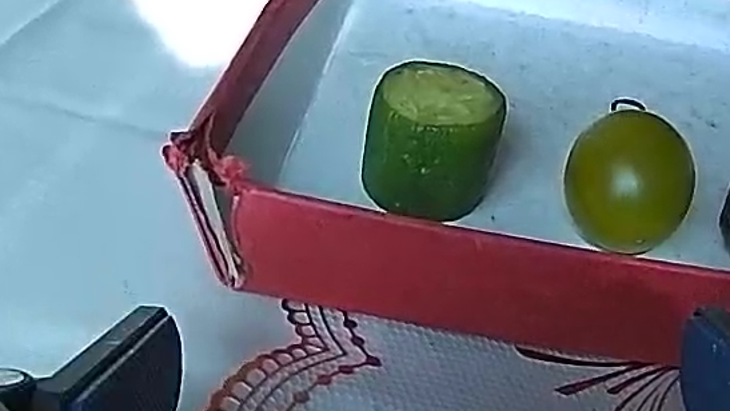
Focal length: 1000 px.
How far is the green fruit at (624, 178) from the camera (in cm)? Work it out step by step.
Physical size ~ 3.3 cm
Opposite edges: (580, 134), (675, 228)
Apparent size = sqrt((675 - 580)**2 + (228 - 134)**2) = 134 px
Distance = focal length * physical size / apparent size = 1000 * 3.3 / 134 = 24.6 cm
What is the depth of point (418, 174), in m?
0.24
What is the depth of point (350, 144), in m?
0.27
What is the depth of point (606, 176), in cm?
23.5
